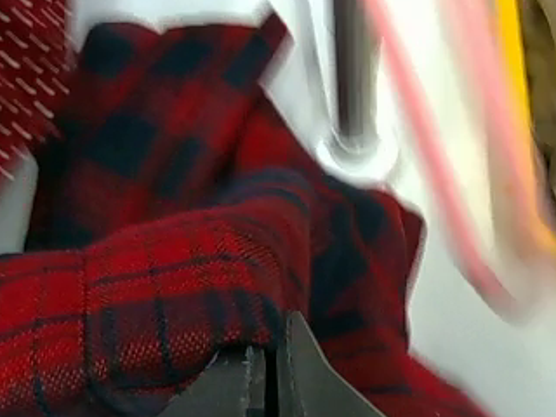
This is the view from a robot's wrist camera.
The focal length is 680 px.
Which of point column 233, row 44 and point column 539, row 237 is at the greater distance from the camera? Point column 233, row 44.
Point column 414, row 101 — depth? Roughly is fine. 48cm.
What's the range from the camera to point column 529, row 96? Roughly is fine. 43cm.
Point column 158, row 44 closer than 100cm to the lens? Yes.
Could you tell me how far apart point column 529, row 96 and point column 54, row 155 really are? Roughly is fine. 32cm.
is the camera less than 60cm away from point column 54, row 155 Yes.
